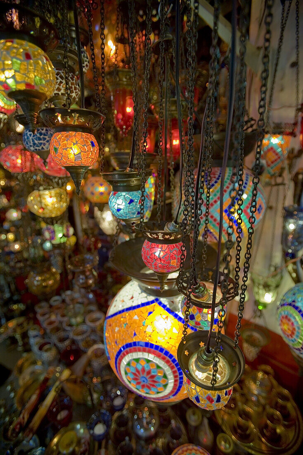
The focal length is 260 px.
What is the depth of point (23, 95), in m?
0.633
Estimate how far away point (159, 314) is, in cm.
80.8
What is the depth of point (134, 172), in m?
0.730
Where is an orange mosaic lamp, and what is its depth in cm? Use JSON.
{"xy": [73, 139], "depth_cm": 65.1}
